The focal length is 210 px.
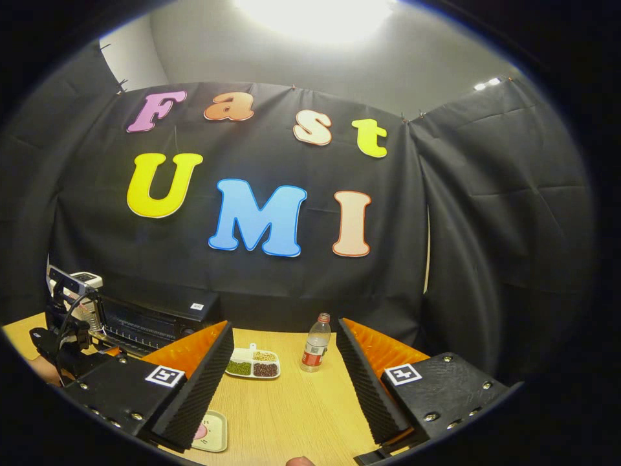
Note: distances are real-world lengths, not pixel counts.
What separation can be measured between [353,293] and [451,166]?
2.695 ft

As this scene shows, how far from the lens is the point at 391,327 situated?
79.8cm

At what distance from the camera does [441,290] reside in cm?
75.0

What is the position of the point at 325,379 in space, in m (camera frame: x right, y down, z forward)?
(0.057, 0.439, 0.422)

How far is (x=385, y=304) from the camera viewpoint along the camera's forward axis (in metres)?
0.82

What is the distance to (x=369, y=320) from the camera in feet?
2.58

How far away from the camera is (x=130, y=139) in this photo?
0.58 metres

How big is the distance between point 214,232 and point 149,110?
83.8 centimetres

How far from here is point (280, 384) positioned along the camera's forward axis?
0.38m

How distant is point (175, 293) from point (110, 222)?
47.4cm

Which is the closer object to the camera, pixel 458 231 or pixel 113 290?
pixel 113 290

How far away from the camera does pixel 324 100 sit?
92.1 cm

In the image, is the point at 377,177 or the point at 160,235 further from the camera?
the point at 377,177

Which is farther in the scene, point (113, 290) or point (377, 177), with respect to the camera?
point (377, 177)

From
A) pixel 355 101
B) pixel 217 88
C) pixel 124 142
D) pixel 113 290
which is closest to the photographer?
pixel 113 290

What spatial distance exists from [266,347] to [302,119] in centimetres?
107.5

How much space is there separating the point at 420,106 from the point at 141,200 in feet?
5.56

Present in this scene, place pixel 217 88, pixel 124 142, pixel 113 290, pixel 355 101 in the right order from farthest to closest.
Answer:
pixel 355 101, pixel 217 88, pixel 124 142, pixel 113 290

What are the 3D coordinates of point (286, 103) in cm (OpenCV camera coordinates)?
(-9.5, -73.4, 84.0)

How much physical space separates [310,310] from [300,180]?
564 millimetres

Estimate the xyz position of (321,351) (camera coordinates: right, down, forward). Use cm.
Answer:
(3.8, 34.7, 46.1)

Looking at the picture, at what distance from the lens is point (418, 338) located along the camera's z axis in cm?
79.3

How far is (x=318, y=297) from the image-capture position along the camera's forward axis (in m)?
0.74
